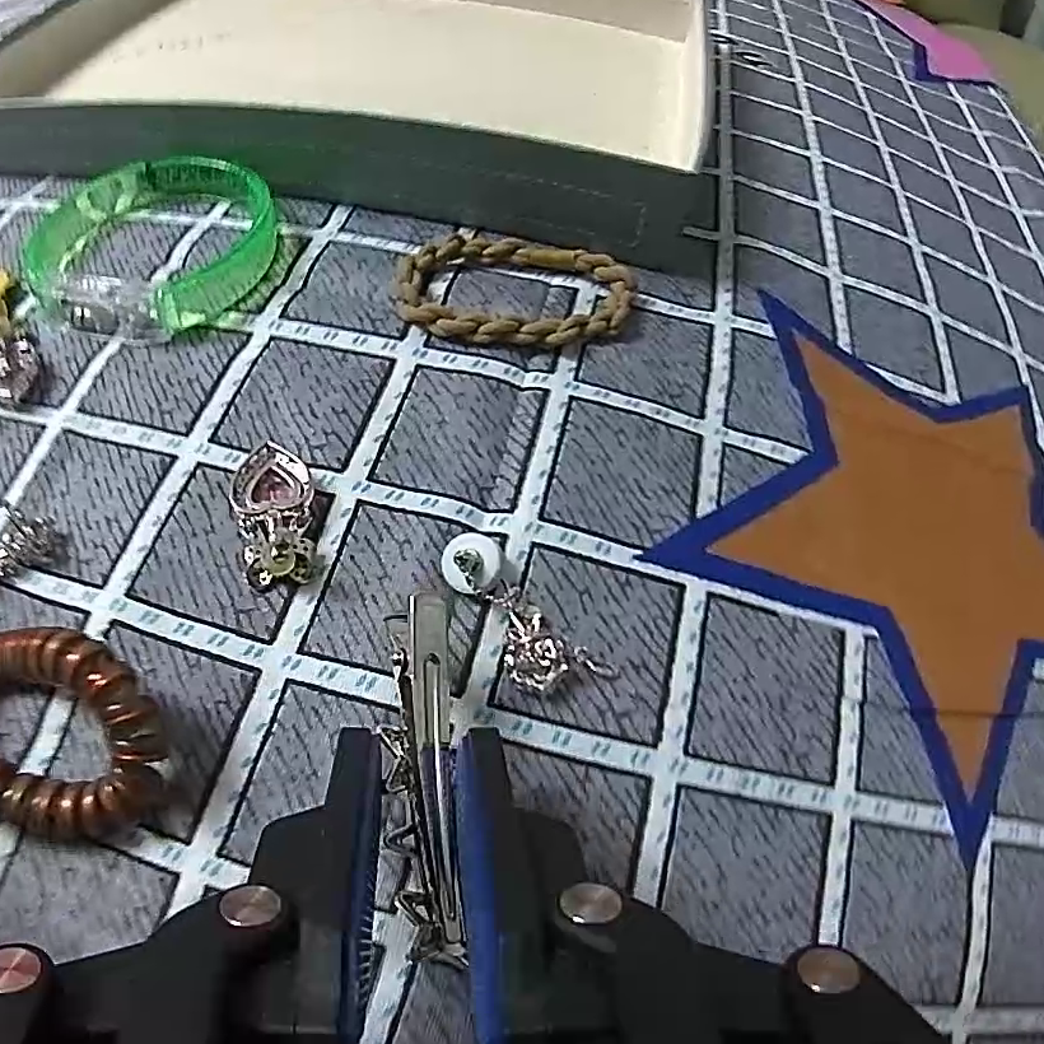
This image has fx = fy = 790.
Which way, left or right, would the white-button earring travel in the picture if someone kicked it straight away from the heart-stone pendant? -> right
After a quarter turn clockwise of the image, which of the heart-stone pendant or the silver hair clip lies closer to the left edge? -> the silver hair clip
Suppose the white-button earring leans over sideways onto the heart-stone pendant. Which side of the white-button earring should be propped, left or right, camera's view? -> left
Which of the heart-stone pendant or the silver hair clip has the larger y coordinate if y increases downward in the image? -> the silver hair clip
